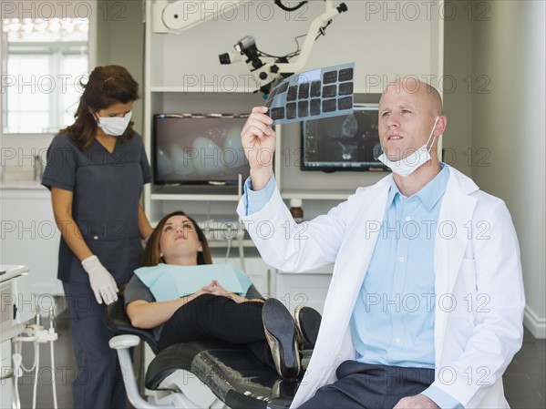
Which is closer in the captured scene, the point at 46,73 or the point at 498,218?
the point at 498,218

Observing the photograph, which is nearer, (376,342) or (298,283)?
(376,342)

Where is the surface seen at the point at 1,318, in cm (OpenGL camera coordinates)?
(-71, -30, -208)

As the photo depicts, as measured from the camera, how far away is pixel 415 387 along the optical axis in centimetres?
173

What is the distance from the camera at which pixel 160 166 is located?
3853 mm

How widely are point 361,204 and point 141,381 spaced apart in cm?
190

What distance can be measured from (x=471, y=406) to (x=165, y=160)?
248 centimetres

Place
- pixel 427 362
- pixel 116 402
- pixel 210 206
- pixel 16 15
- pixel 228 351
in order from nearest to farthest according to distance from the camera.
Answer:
pixel 427 362, pixel 228 351, pixel 116 402, pixel 210 206, pixel 16 15

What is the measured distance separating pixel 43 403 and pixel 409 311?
190 cm

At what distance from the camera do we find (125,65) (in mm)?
6433

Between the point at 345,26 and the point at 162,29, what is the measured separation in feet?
3.26

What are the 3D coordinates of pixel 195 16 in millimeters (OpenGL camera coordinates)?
(-334, 811, -3453)

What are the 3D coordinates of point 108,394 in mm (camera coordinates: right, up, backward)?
(-566, -654, -2746)

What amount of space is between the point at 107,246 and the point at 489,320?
1506 millimetres

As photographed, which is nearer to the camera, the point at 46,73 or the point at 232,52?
the point at 232,52

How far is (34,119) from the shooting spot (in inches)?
217

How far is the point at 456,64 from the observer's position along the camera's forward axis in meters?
6.71

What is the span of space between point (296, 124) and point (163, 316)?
74.6 inches

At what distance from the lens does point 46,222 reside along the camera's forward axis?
4.85 m

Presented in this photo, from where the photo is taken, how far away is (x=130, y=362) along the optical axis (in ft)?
8.11

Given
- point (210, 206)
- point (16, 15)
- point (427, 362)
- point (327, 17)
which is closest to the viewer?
point (427, 362)

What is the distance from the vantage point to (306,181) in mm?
4180

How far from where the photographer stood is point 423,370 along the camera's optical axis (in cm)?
175
